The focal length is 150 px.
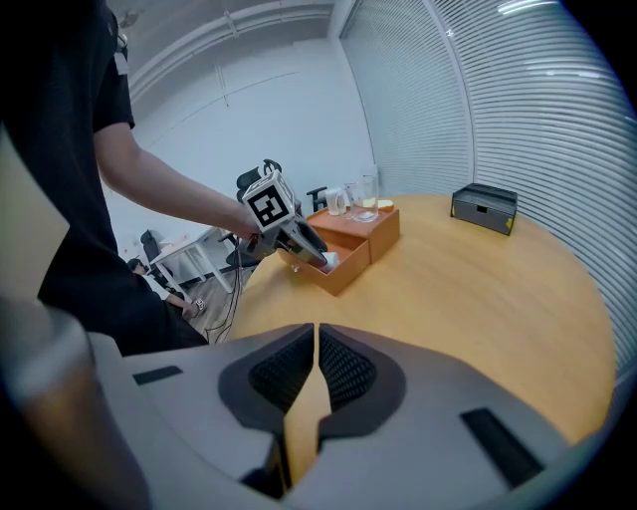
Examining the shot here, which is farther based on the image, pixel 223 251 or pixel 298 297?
pixel 223 251

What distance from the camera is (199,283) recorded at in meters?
2.04

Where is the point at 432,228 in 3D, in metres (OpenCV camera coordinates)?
(0.333, -0.071, 0.383)

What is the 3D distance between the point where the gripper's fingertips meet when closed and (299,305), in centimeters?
18.8

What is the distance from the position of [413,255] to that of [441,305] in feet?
0.47

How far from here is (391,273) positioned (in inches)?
11.47

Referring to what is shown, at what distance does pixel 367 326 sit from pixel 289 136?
1834 millimetres

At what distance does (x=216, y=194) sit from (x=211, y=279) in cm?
240.7

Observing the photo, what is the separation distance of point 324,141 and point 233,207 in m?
1.63

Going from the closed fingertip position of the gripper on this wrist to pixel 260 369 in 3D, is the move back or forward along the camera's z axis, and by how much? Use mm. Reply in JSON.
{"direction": "back", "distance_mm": 54}

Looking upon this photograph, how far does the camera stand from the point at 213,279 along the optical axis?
6.593 feet

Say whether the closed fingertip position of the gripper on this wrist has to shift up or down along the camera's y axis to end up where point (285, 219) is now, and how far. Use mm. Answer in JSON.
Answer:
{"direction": "up", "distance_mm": 106}

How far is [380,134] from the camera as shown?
1125mm

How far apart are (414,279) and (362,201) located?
0.20 meters

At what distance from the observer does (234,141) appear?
133.4 cm

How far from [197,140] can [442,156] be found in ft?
7.84

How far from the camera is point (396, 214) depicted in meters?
0.35

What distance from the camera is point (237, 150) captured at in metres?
1.38

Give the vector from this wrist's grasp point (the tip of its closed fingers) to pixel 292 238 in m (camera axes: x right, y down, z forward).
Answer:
(-0.043, -0.078, 0.158)

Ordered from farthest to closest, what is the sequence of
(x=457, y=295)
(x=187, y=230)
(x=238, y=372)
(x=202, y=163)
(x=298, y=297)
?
(x=187, y=230) → (x=202, y=163) → (x=298, y=297) → (x=457, y=295) → (x=238, y=372)

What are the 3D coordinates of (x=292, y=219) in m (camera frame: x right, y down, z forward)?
(-0.055, -0.065, 0.289)

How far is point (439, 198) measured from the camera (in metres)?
0.56

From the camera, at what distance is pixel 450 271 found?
244 mm

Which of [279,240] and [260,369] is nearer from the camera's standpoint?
[260,369]

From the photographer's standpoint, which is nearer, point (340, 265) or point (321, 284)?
point (340, 265)

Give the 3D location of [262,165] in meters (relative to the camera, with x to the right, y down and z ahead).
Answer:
(-0.648, -0.975, 1.495)

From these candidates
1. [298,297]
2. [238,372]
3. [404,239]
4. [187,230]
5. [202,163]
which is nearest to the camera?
[238,372]
